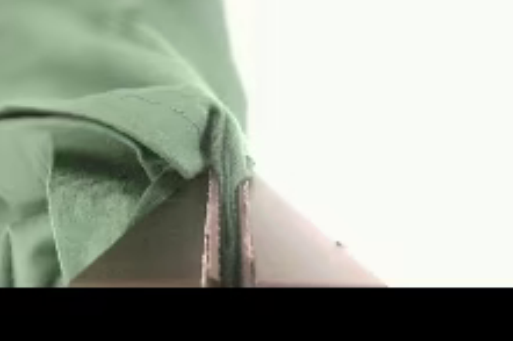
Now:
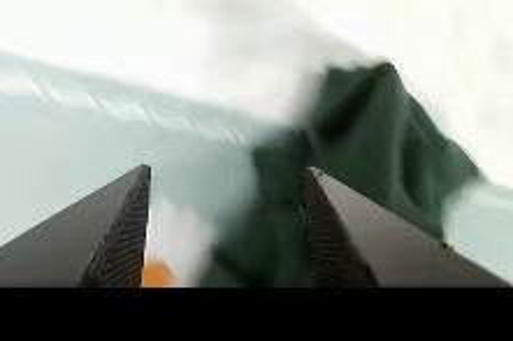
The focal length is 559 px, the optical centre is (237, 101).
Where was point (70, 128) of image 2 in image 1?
out of view
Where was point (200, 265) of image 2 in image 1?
out of view
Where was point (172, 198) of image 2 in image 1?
out of view
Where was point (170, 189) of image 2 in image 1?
out of view
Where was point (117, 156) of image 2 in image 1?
out of view
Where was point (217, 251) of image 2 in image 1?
out of view
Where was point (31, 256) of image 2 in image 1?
on the gripper
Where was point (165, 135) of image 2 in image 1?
out of view
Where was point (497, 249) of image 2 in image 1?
out of view
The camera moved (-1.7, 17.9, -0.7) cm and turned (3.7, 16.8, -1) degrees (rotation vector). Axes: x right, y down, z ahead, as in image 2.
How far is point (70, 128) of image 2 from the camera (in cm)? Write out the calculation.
Same point in image 1: out of view, so can't triangulate
Estimated depth ~ 33.5 cm
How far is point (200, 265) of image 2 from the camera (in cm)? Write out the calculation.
Same point in image 1: out of view, so can't triangulate
Estimated depth ~ 38.1 cm
